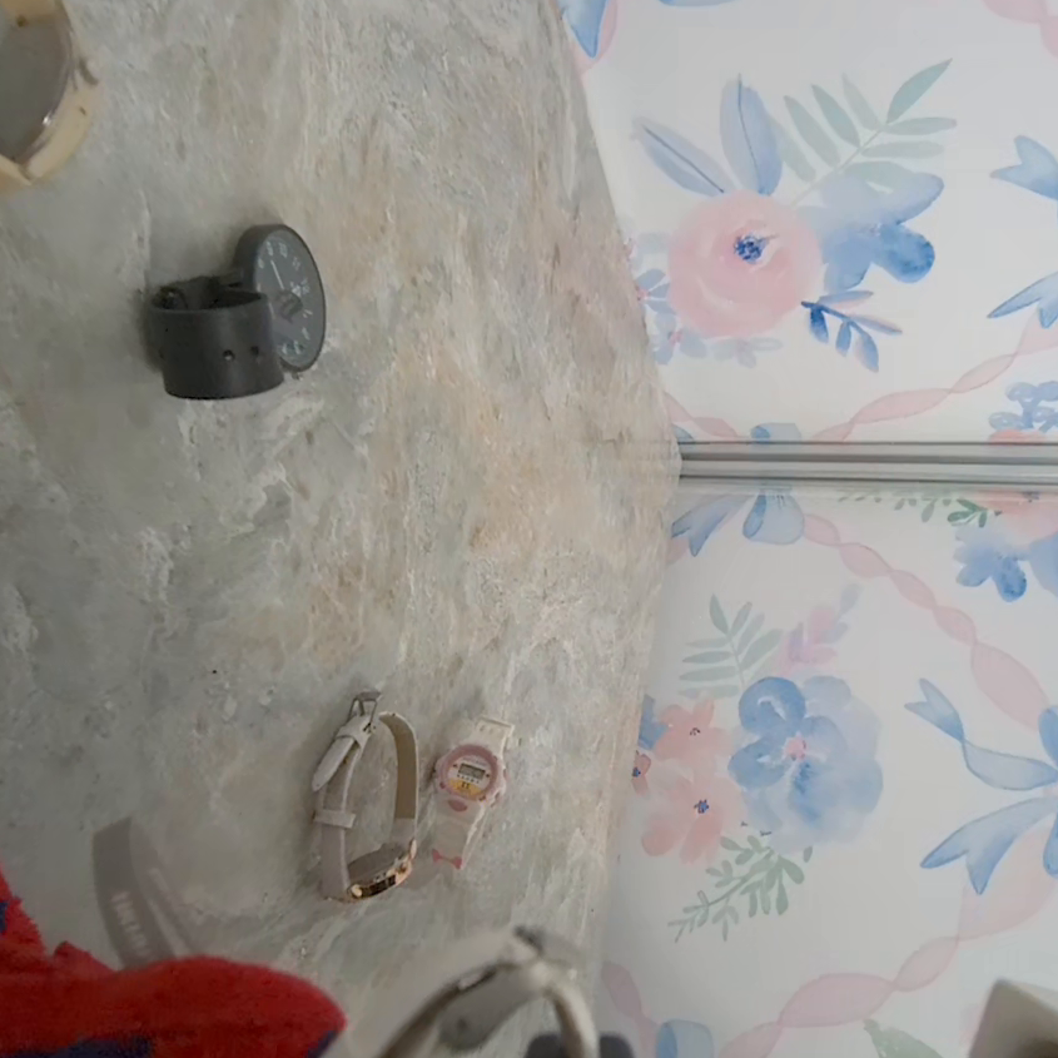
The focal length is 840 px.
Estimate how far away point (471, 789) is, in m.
0.38
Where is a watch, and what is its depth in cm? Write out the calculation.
Location: (468, 780)
Edge pixels: (429, 851), (502, 721)
Size in the image = sqrt((502 - 429)**2 + (851 - 721)**2) = 149 px
True size ~ 6.5 cm
Distance from the camera = focal length * true size / size in the image = 840 * 6.5 / 149 = 36.6 cm
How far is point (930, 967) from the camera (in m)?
0.66
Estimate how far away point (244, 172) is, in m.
0.25
